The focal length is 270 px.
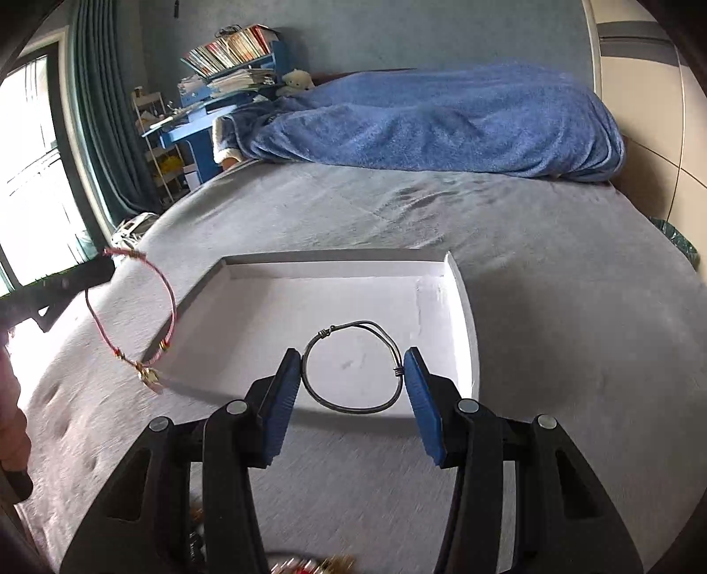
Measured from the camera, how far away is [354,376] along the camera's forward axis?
0.22 metres

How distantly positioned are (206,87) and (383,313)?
1822 millimetres

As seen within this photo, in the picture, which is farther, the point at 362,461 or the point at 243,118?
the point at 243,118

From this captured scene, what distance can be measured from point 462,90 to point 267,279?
86.2cm

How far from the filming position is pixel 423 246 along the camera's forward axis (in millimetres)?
357

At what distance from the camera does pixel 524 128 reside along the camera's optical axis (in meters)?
0.54

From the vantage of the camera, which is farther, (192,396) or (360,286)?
(360,286)

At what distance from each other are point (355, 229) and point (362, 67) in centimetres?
137.8

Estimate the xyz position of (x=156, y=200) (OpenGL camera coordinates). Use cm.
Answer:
(-146.8, 67.7, -160.3)

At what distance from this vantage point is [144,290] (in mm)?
366

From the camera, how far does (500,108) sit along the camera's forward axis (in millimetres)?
585

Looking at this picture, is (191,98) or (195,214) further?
(191,98)

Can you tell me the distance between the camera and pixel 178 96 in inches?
52.02

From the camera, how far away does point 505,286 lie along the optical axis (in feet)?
0.91

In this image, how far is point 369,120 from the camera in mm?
715

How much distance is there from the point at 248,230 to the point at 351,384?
367 millimetres

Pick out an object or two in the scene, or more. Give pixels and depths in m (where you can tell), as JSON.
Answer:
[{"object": "shallow white tray", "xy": [469, 318], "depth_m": 0.207}, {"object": "dark wire bangle", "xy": [354, 400]}, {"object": "pink cord bracelet", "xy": [133, 316]}]

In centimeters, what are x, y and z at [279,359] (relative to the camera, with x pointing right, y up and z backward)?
(-6.6, -6.5, -24.2)
